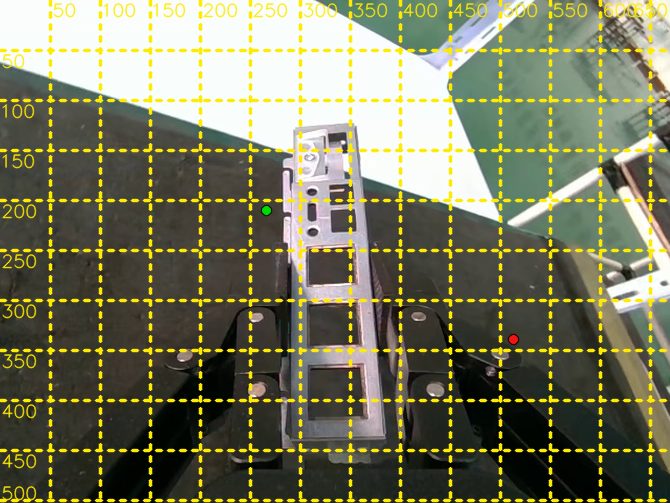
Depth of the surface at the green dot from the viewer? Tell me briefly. It's about 24.5 centimeters away.
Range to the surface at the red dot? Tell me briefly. The camera is 32.6 centimeters from the surface at the red dot.
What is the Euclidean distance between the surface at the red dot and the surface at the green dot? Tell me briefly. About 19.9 centimeters apart.
